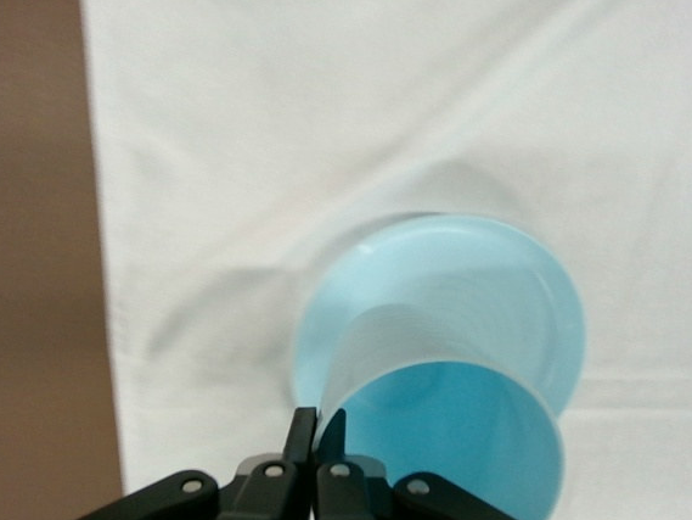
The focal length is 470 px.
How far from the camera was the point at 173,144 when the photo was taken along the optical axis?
0.260 m

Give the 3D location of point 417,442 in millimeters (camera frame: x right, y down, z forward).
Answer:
(36, 91, 232)

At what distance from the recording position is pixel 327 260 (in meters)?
0.283

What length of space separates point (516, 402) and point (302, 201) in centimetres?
15.6

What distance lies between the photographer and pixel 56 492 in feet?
1.012

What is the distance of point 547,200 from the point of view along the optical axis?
28.6 cm

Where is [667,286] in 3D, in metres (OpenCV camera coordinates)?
(0.212, 0.018, 0.308)

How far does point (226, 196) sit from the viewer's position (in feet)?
0.884

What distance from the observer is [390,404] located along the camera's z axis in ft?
0.853

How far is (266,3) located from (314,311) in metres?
0.170

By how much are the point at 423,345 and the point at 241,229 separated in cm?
12.7

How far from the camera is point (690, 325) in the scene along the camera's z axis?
1.038 feet

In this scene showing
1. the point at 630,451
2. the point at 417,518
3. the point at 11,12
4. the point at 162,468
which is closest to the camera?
the point at 417,518

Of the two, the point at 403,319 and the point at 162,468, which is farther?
the point at 162,468

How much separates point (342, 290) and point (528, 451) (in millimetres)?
135

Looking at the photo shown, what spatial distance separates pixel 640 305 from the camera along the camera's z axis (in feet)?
1.015

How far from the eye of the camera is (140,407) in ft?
0.977

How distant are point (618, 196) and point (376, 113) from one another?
0.520ft

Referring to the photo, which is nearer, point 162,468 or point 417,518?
point 417,518

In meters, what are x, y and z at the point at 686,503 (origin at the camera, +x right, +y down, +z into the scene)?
(0.264, 0.189, 0.356)

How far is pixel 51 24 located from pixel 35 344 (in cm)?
17.9

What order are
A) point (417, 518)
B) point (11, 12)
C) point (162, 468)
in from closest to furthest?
point (417, 518), point (11, 12), point (162, 468)
